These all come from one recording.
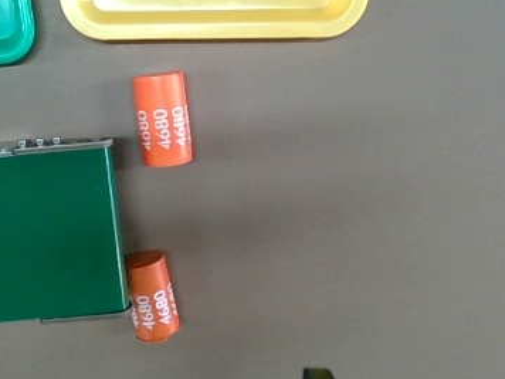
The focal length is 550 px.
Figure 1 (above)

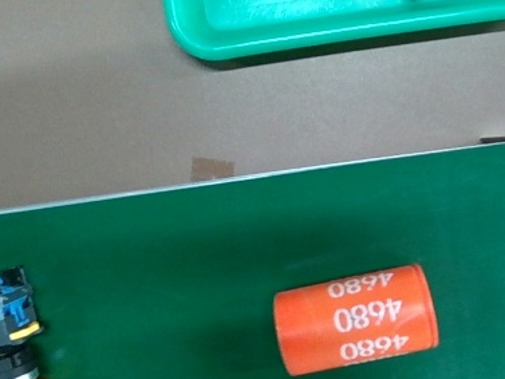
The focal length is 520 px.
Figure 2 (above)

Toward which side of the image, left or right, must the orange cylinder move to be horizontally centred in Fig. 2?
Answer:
Left
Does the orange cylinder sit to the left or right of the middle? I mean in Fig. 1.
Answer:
Left
